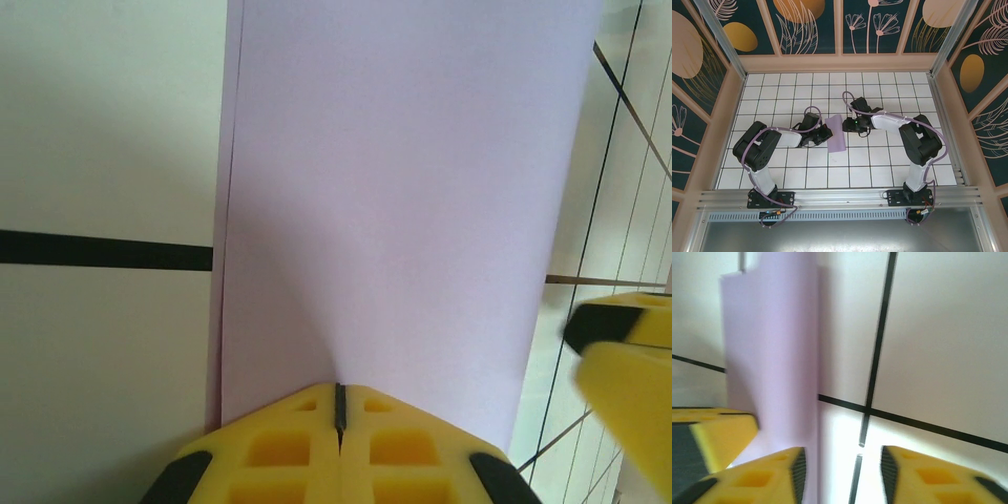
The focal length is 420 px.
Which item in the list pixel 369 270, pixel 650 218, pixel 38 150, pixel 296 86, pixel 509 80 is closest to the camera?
pixel 38 150

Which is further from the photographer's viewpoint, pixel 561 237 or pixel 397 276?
pixel 561 237

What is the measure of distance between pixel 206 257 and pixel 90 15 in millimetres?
35

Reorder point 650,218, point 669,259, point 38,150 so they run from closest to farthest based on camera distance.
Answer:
point 38,150, point 650,218, point 669,259

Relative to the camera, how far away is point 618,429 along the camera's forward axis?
0.337 ft

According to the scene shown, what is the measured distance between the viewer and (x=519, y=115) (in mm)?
136

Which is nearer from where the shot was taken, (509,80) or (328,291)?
(328,291)

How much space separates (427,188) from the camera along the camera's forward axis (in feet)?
0.349

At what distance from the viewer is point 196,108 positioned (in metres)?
0.061

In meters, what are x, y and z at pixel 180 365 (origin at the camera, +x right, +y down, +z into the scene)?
(-0.025, 0.018, 0.068)

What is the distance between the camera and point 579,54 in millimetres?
162

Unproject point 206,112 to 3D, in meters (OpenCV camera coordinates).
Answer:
(-0.019, -0.021, 0.063)

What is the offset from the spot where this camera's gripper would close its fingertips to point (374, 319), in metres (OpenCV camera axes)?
(0.008, -0.018, 0.007)

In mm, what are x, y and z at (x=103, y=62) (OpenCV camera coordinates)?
(-29, -24, 52)

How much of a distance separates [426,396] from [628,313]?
7.8 cm

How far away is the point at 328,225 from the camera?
8.4 centimetres

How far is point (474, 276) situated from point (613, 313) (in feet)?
0.181

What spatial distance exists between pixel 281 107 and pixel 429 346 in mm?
82

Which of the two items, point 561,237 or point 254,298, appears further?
point 561,237

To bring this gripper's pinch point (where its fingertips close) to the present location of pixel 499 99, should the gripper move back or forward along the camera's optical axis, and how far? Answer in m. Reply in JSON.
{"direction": "forward", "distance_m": 0.030}

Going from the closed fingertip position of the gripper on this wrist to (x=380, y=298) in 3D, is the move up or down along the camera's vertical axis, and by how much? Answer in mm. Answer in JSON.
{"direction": "up", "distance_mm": 23}

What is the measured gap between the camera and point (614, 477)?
490 millimetres

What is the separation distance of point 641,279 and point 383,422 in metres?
0.396

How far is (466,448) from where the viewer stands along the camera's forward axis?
0.214 ft

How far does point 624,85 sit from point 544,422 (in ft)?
0.608

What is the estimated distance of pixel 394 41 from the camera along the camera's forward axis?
0.088 m

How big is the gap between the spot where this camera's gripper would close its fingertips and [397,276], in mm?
34
